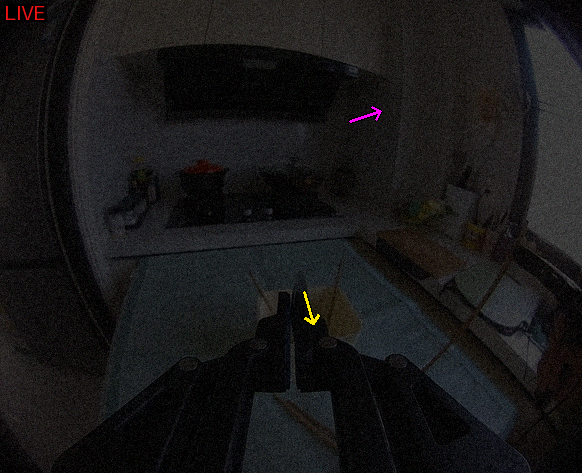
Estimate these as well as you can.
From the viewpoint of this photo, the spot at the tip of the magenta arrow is 38.8 inches away.
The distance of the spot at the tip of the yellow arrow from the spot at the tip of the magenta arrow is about 49.0 inches.
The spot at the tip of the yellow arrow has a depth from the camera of 3.8 inches.
